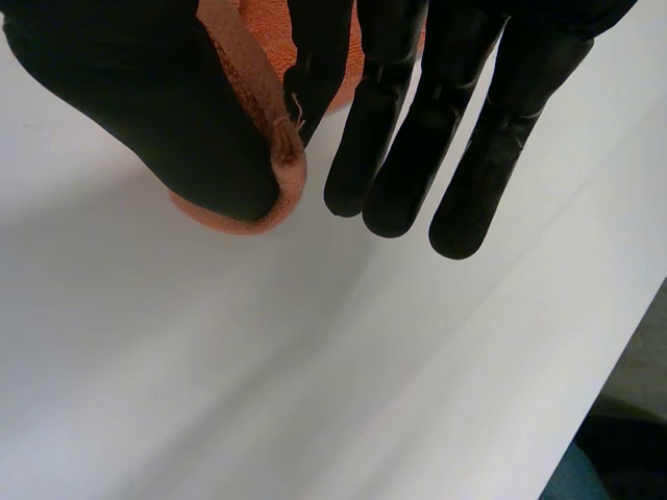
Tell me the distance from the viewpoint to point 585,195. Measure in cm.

33

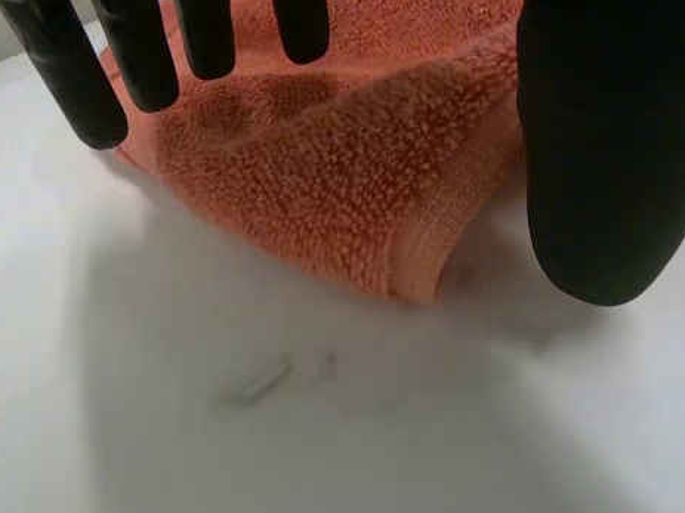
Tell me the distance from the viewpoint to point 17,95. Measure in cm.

40

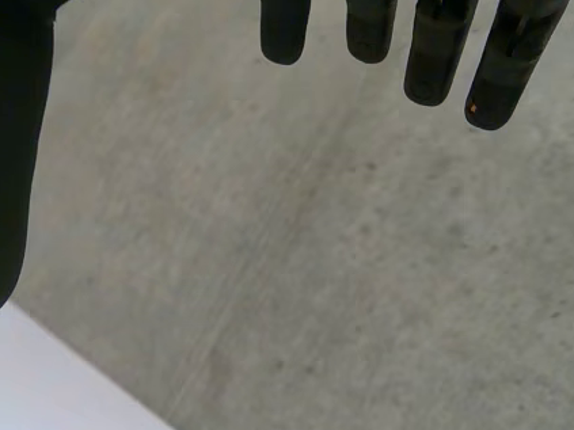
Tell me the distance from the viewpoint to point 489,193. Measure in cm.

63

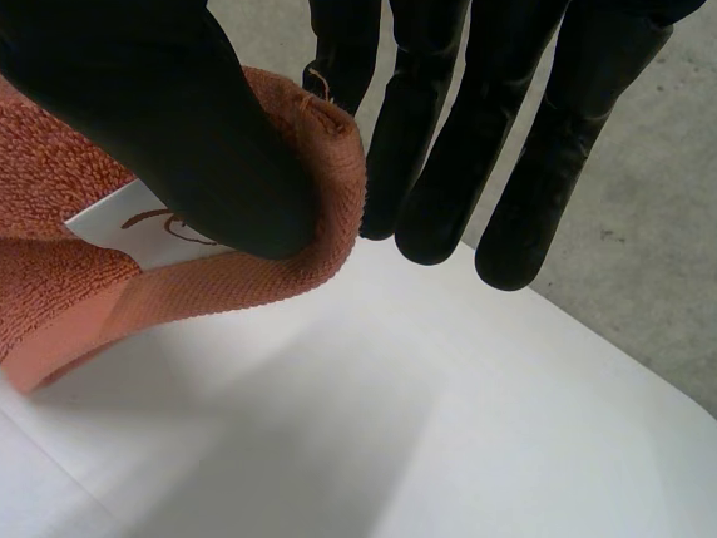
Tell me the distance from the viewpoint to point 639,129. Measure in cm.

54

